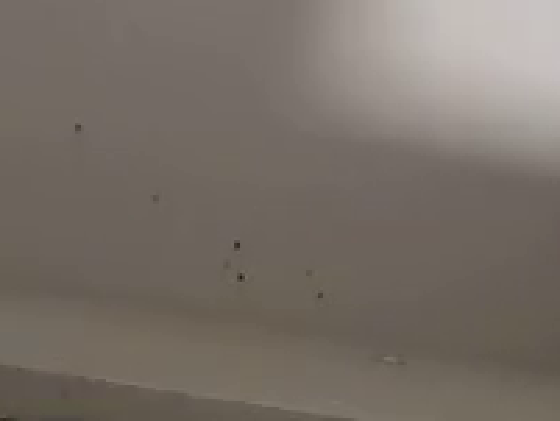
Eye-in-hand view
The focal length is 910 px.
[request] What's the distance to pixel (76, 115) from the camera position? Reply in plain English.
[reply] Looking through the camera, pixel (76, 115) is about 27.9 cm away.
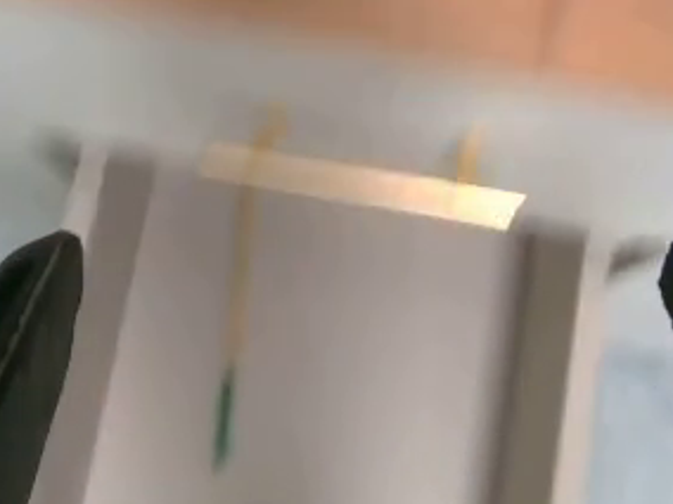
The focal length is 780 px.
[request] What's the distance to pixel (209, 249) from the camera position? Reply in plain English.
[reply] Looking through the camera, pixel (209, 249) is about 66.0 cm away.
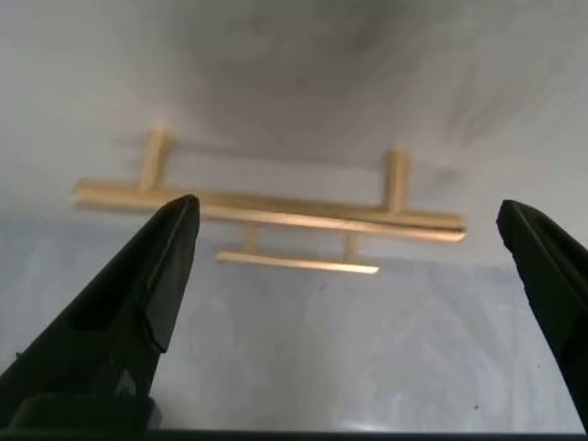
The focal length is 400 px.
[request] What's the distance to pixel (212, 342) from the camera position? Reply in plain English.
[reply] Looking through the camera, pixel (212, 342) is about 57.3 cm away.
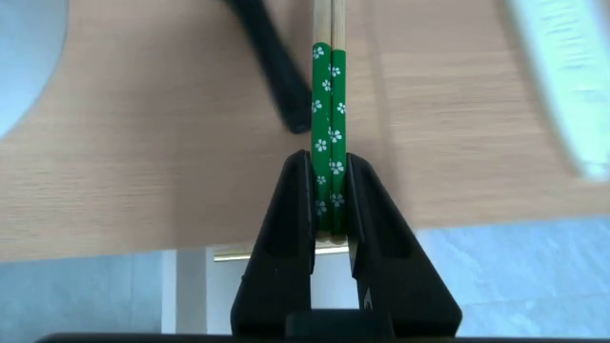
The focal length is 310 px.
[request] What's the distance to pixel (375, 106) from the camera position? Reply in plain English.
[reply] Looking through the camera, pixel (375, 106) is about 19.9 cm away.
